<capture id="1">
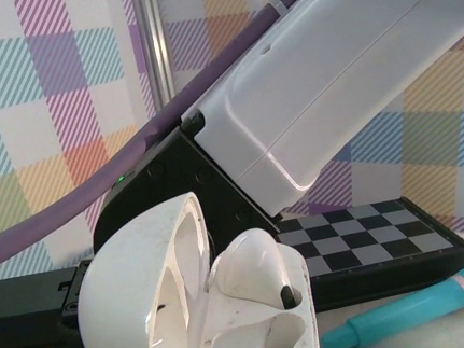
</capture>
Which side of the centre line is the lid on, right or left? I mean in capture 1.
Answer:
Left
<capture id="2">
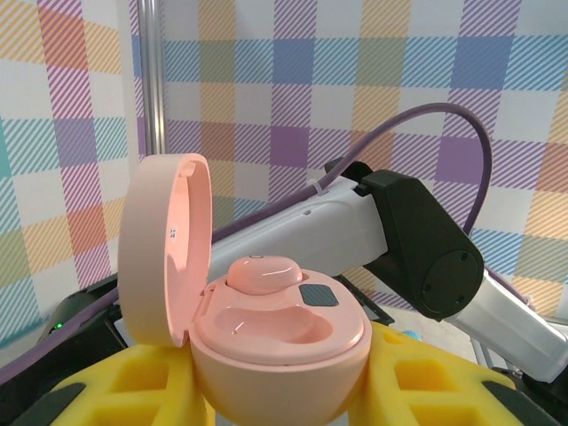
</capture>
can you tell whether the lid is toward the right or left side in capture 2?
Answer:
Left
